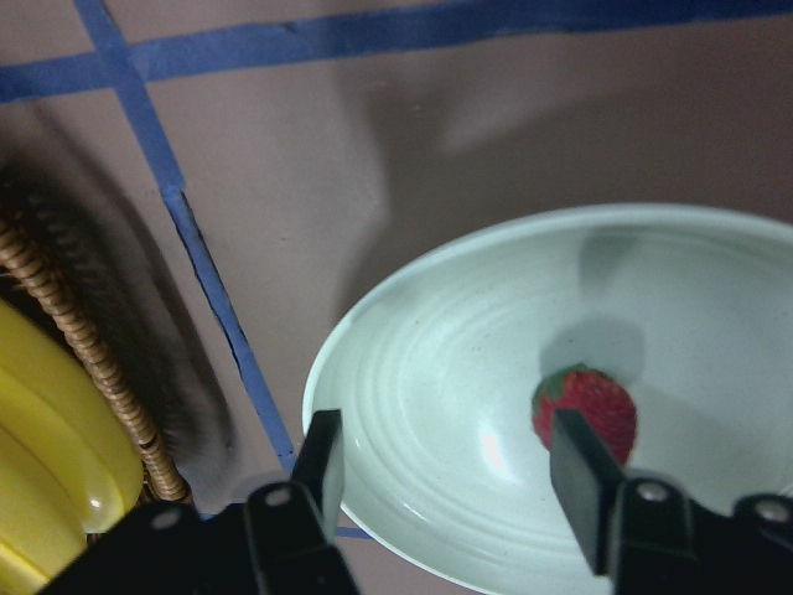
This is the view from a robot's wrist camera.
- fingertips to the plate near (421, 371) along approach axis (cm): 4
